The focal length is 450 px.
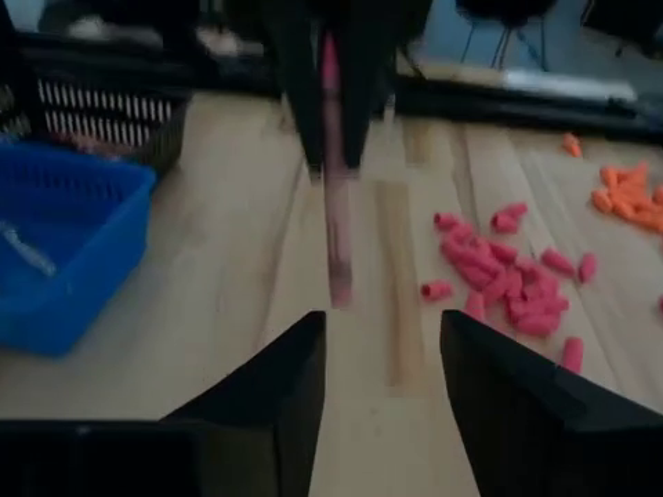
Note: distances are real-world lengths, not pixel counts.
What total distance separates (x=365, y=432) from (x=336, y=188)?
0.134 metres

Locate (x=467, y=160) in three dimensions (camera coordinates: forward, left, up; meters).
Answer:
(0.427, -0.131, 0.084)

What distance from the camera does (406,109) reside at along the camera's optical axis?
0.480m

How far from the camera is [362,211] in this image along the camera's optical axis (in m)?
0.353

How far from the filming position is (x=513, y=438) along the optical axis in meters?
0.069

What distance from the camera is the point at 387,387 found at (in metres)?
0.240

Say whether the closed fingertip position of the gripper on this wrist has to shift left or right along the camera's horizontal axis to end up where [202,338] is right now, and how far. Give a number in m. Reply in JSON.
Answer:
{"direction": "left", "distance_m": 0.086}

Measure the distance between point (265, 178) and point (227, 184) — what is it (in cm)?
3.2

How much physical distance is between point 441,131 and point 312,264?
24.7 centimetres

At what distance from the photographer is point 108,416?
0.216 metres

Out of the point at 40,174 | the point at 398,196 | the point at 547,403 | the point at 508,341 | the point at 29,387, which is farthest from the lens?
the point at 398,196

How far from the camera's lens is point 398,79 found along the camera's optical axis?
51.4 centimetres

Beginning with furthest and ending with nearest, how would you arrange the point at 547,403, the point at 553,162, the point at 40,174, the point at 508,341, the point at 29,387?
the point at 553,162 → the point at 40,174 → the point at 29,387 → the point at 508,341 → the point at 547,403

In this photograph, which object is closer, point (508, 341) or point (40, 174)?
point (508, 341)

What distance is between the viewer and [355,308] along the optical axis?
0.279m

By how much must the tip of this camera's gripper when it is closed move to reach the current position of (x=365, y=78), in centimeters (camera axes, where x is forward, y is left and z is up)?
(3.5, 0.3, 7.4)

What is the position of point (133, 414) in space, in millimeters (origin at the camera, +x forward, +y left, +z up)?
(217, 95, -80)

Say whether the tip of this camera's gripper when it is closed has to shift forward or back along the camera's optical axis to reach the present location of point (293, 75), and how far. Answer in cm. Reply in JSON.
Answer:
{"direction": "forward", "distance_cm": 3.5}

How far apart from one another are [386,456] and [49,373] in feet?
0.570

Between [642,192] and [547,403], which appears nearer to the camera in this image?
[547,403]

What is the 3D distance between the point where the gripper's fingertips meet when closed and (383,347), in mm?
156

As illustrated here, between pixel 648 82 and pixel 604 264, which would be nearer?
pixel 604 264

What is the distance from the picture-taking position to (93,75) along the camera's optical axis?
0.488 meters

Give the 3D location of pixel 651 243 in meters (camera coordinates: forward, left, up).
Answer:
(0.354, -0.260, 0.004)

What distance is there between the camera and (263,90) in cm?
48.2

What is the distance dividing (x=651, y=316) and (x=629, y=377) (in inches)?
2.48

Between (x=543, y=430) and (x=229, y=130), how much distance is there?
0.415 metres
